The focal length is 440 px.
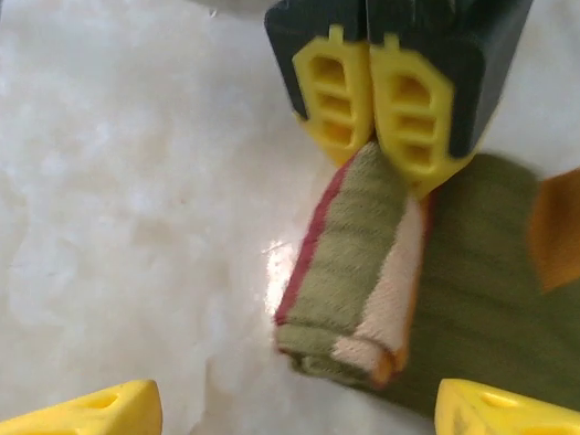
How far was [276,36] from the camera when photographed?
11.1cm

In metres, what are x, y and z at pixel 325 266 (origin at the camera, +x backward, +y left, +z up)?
(-0.116, -0.009, -0.013)

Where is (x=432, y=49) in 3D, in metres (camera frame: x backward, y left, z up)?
(-0.090, -0.029, 0.035)

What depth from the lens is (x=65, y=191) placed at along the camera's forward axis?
0.159m

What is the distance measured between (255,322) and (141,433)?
70mm

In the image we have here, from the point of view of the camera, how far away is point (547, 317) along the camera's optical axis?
14.4cm

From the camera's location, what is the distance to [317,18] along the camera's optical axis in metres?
0.101

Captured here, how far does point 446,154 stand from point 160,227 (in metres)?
0.099

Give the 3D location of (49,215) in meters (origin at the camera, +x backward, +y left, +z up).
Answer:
(-0.156, 0.086, 0.001)

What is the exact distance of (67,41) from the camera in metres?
0.182

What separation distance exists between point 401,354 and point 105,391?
2.73 inches

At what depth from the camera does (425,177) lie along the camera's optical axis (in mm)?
127

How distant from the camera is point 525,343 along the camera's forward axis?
0.140 metres

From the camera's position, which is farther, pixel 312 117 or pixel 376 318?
pixel 312 117

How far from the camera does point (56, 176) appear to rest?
16.1 centimetres

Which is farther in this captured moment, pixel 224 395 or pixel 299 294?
pixel 224 395

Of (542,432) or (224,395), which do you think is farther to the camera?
(224,395)

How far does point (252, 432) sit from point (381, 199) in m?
0.083

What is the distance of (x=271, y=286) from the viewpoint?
0.491ft

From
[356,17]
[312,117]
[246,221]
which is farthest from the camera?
[246,221]

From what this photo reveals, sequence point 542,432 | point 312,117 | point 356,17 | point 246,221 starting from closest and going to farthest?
point 542,432 < point 356,17 < point 312,117 < point 246,221

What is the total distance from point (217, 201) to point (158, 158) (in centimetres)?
2.9

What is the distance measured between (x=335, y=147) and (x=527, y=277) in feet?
0.268
